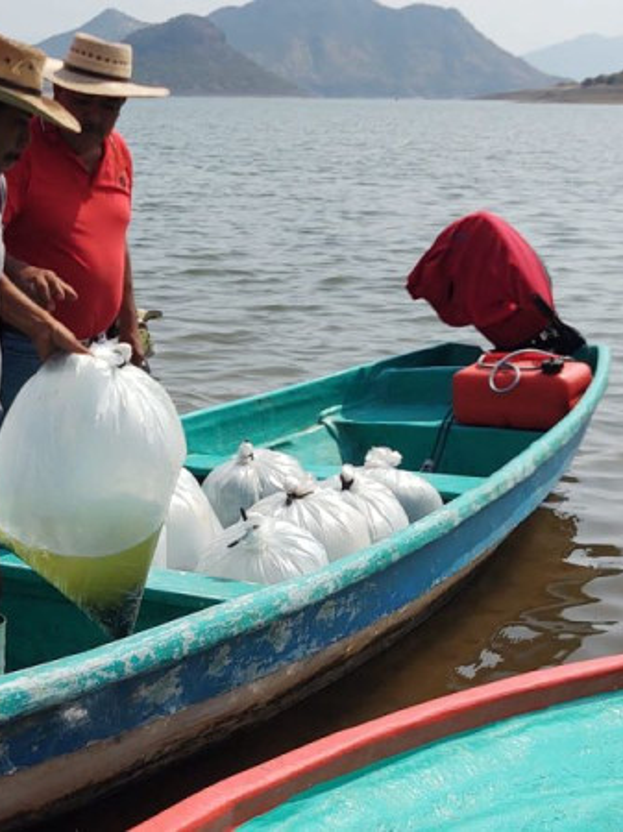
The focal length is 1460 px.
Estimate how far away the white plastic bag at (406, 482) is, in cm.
552.3
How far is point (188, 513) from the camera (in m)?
4.906
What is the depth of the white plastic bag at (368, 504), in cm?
522.7
